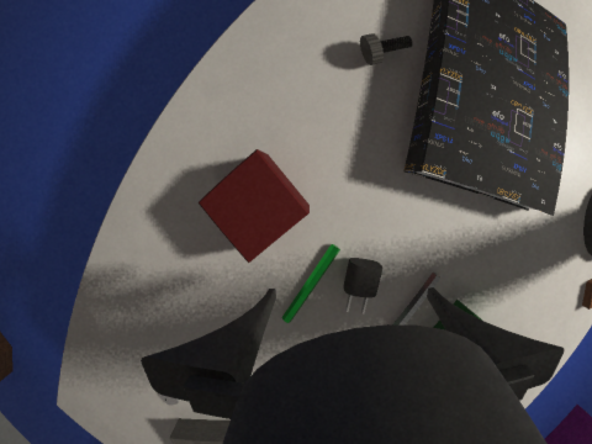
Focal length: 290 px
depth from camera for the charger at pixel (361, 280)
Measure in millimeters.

The camera is 197 millimeters from the charger at pixel (361, 280).

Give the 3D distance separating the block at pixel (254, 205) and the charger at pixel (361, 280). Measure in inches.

My estimate is 3.7 inches.

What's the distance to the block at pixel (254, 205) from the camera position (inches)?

It's 6.5 inches away.

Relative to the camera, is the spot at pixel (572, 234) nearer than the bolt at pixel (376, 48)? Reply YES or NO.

NO

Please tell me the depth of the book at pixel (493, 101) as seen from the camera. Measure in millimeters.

It's roughly 158 millimeters from the lens.

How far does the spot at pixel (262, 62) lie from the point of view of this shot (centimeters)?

Its depth is about 19.6 centimeters.

